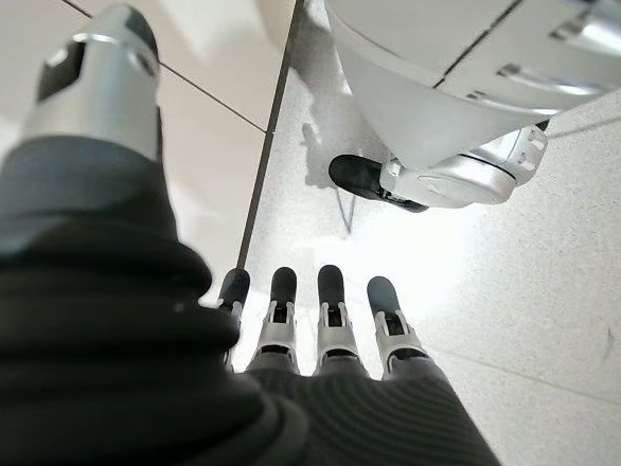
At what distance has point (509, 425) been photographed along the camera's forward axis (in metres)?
0.615

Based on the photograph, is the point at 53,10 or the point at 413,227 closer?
the point at 53,10

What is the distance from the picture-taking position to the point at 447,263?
611mm

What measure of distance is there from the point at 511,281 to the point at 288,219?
0.401 meters

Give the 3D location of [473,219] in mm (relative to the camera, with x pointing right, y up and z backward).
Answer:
(285, 25, -602)

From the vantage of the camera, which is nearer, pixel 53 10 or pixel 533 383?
pixel 53 10

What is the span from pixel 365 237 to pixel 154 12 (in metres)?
0.465

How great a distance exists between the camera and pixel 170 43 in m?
0.290

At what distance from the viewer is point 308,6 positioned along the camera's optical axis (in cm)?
60.0

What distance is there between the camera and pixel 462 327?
61.4 cm

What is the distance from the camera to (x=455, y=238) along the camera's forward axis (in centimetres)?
60.7

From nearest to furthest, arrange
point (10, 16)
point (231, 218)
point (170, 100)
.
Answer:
point (10, 16)
point (170, 100)
point (231, 218)

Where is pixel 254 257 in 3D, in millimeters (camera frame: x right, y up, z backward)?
(-108, -48, -642)

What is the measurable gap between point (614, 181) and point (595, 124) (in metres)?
0.099

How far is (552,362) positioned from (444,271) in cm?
22.3

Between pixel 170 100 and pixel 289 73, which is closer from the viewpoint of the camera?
pixel 170 100

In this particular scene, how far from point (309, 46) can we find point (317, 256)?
15.54 inches

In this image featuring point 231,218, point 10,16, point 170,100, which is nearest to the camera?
point 10,16

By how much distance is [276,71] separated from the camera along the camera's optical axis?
517mm

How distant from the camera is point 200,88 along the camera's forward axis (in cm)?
34.9

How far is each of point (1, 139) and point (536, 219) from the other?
695 millimetres

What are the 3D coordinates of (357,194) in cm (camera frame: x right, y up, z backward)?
(8.8, 7.2, -61.3)

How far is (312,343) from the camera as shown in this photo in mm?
640
